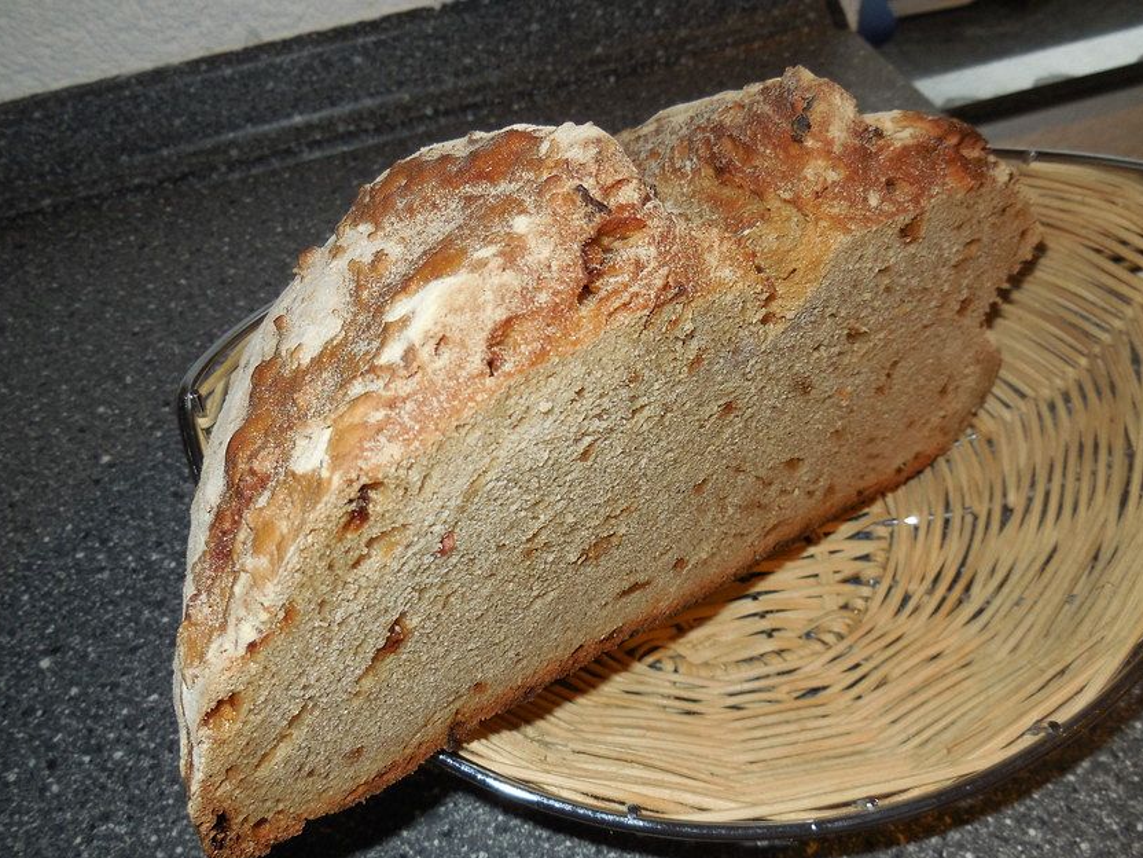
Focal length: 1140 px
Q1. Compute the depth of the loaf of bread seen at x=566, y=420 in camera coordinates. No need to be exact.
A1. approx. 27 cm

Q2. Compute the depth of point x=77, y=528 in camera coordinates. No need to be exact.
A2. approx. 40 cm

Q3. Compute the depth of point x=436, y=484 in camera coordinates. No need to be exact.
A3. approx. 26 cm

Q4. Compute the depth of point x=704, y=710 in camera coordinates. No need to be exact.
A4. approx. 34 cm

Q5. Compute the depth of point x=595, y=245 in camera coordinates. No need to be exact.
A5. approx. 27 cm

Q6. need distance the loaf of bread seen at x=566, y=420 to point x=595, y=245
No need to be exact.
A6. approx. 4 cm

